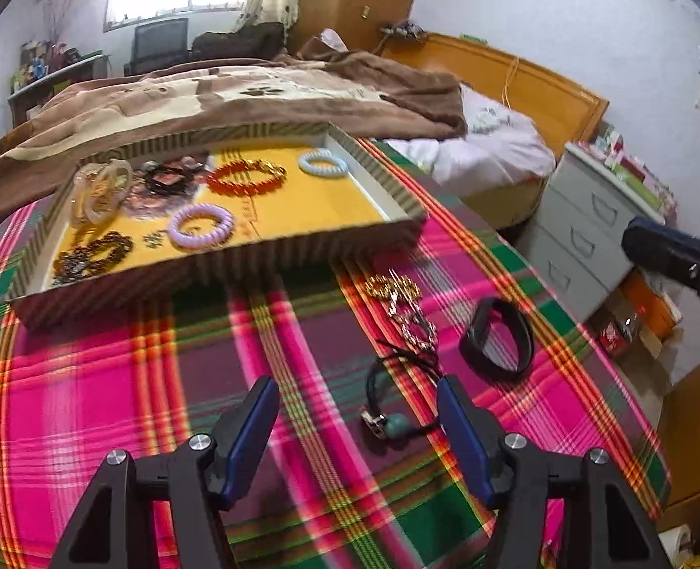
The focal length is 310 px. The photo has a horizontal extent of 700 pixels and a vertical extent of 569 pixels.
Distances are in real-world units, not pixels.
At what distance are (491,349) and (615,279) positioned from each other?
891 mm

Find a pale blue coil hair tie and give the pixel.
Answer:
[323, 163]

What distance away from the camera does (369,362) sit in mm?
173

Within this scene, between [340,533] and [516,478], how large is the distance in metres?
0.092

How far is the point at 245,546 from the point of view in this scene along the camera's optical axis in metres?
0.092

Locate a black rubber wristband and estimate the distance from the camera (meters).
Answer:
(499, 346), 0.198 meters

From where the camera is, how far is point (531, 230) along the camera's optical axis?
923mm

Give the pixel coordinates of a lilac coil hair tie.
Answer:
[201, 225]

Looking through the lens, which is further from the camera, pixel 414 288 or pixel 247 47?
pixel 247 47

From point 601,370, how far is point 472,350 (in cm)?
15.0

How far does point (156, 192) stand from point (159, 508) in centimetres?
26.8

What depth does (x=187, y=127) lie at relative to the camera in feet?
1.627

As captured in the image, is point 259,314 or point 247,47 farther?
point 247,47

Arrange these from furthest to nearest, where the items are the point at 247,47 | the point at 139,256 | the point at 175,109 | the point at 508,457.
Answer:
the point at 247,47
the point at 175,109
the point at 139,256
the point at 508,457

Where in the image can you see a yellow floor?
(313,202)

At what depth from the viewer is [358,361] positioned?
0.173 metres

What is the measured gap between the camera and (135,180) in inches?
10.38

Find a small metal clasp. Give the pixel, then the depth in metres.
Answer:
[373, 424], 0.136 metres

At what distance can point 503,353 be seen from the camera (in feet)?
0.635

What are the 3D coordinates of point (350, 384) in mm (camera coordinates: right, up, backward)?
(0, -54, -161)

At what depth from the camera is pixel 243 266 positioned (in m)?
0.188

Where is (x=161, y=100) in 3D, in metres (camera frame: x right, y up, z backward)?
(-0.522, 0.513, -0.617)

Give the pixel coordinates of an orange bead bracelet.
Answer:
[246,178]
